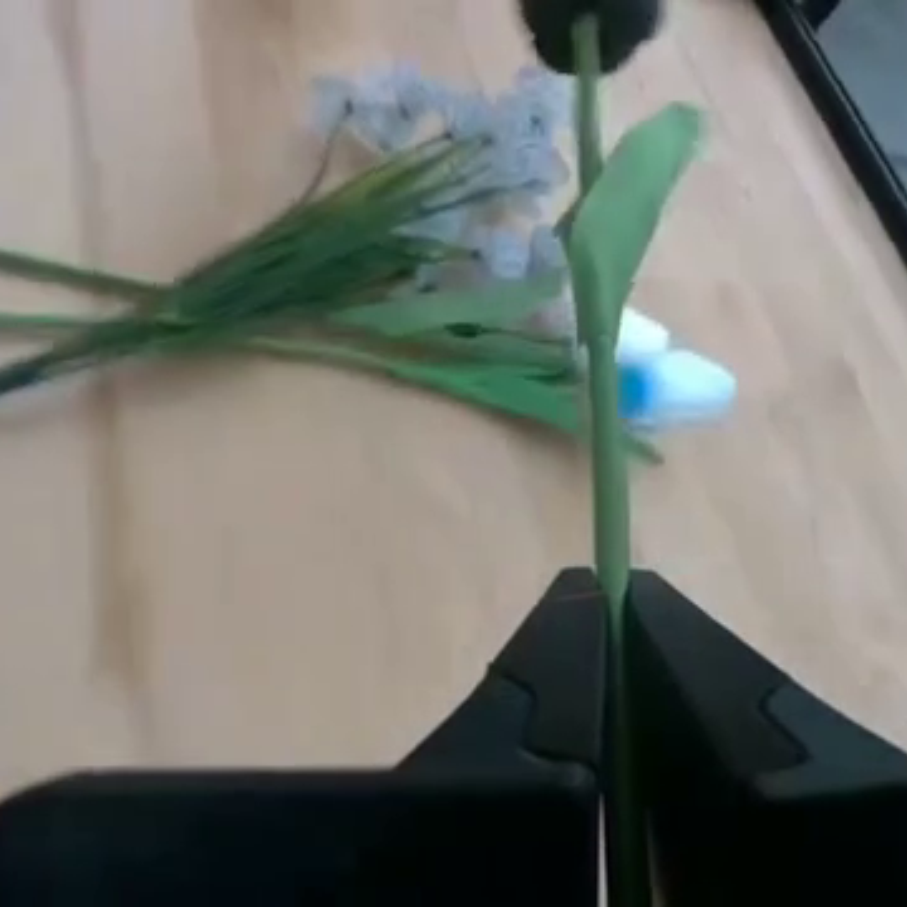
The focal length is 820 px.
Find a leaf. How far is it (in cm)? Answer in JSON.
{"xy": [500, 303], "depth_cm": 32.6}
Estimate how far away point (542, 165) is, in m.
0.33
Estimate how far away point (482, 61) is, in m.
0.45
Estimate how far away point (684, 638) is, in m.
0.08
